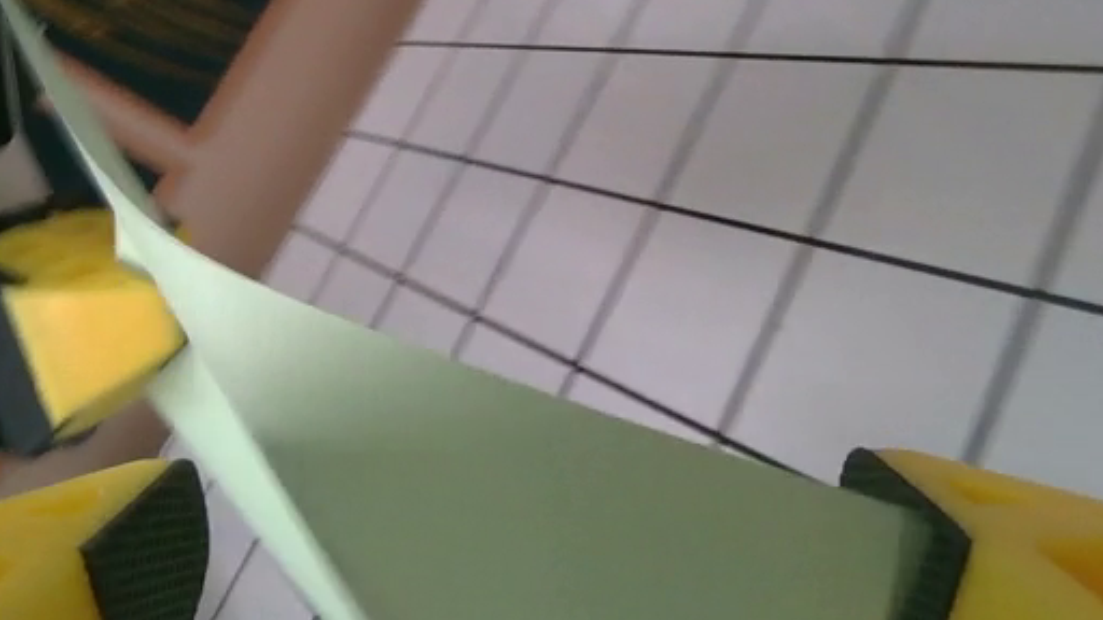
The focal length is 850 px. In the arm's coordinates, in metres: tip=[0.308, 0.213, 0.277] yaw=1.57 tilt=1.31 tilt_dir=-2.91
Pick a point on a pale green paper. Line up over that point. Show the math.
Pale green paper: pixel (490, 537)
Where the gripper would land: (520, 499)
Gap right in the image ≈ 0.003 m
Gap up in the image ≈ -0.007 m
Image right, in the arm's axes = (cos(yaw), sin(yaw)) = (cos(1.57), sin(1.57)) = (0.001, 1.000)
Image up, in the arm's axes = (-sin(yaw), cos(yaw)) = (-1.000, 0.001)
Move = gap right × image right + gap up × image up = 0.003 × (0.001, 1.000) + (-0.007) × (-1.000, 0.001) = (0.007, 0.003) m
New position = tip + move = (0.308, 0.213) + (0.007, 0.003) = (0.315, 0.216) m
Length of the move = √(0.007² + 0.003²) = 0.008 m
Lined up already (within 0.02 m)? 0.008 < 0.02, so yes
